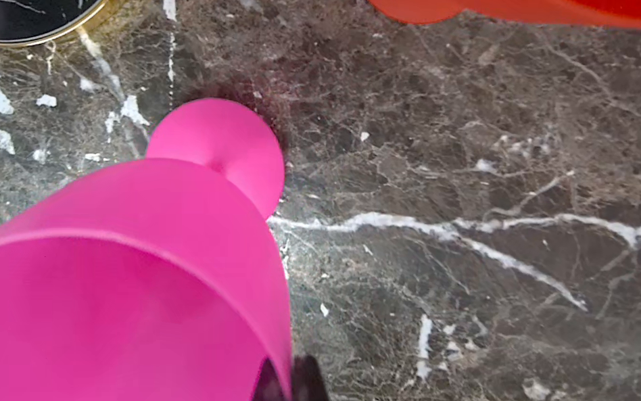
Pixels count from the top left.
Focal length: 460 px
Prompt: Range to the spot at pixel <11, 78>?
Response: Estimated at 0.232 m.

Prompt: Find the real distance, not the image one, between the spot at pixel <316, 0> and the spot at pixel <11, 78>.
Response: Just about 0.173 m.

Prompt: Compare the depth of the spot at pixel <428, 190> and the spot at pixel <316, 0>; which is closer to the camera?
Response: The spot at pixel <316, 0> is nearer the lens.

